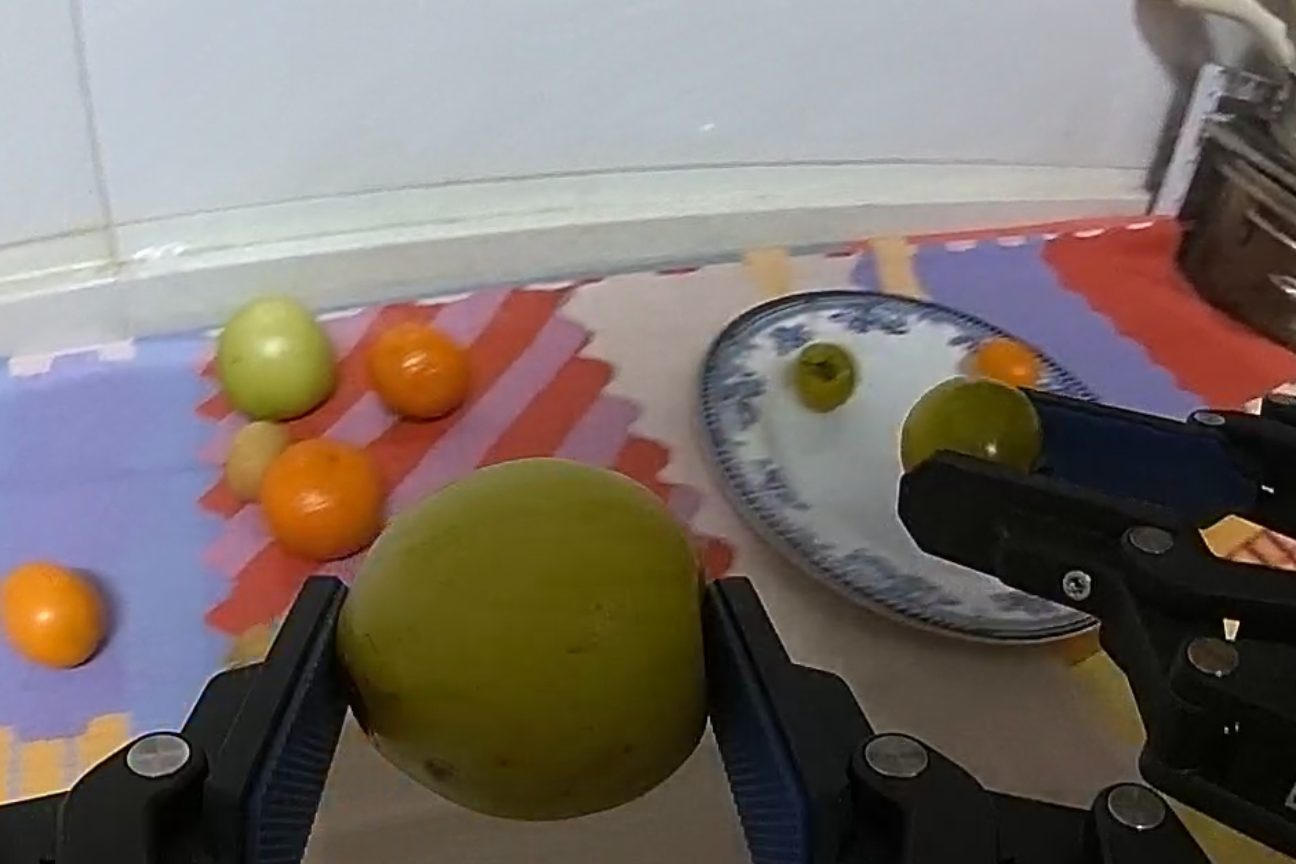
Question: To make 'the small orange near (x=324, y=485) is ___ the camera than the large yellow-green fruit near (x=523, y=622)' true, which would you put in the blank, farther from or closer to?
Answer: farther from

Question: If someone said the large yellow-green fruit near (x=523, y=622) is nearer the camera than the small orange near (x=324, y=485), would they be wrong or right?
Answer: right

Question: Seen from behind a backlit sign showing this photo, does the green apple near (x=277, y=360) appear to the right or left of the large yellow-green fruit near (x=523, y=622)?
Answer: right

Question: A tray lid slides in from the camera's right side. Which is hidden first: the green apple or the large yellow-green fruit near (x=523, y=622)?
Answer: the large yellow-green fruit

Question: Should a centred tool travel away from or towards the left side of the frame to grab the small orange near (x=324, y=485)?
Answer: towards

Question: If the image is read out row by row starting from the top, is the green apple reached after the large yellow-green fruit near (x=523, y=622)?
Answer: no

